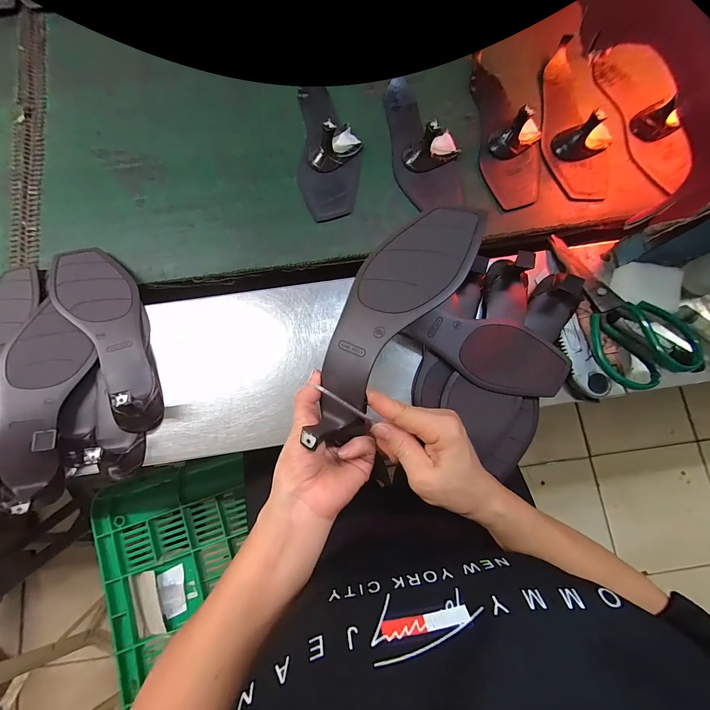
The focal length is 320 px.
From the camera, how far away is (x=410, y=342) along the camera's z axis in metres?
0.396

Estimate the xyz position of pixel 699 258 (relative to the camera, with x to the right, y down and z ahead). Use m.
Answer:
(0.444, -0.124, 0.407)

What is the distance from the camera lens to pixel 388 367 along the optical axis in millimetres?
396

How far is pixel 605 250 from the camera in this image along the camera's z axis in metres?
0.424

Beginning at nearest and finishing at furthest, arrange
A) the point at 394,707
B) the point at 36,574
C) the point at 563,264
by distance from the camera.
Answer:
1. the point at 394,707
2. the point at 563,264
3. the point at 36,574

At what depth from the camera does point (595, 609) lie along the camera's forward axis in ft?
0.644

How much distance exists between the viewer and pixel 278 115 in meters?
0.479

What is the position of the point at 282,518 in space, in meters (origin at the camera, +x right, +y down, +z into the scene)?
(-0.058, 0.130, 0.252)

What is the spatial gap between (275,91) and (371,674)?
0.664m

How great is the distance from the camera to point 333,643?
186 mm

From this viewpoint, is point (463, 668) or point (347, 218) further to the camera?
point (347, 218)

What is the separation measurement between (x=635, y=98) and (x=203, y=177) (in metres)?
0.657

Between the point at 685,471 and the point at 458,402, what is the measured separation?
144.2 centimetres

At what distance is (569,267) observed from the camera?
0.403 metres

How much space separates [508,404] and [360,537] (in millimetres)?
224

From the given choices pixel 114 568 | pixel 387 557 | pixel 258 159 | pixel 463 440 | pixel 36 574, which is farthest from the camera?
pixel 36 574

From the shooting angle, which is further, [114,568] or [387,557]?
[114,568]

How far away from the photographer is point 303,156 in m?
0.467

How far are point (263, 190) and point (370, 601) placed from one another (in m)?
0.495

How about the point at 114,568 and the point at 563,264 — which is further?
the point at 114,568

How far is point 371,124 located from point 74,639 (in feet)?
5.099

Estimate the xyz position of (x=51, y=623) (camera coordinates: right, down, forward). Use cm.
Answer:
(-103.7, 91.6, 108.1)

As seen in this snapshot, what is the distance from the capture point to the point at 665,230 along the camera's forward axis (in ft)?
1.116
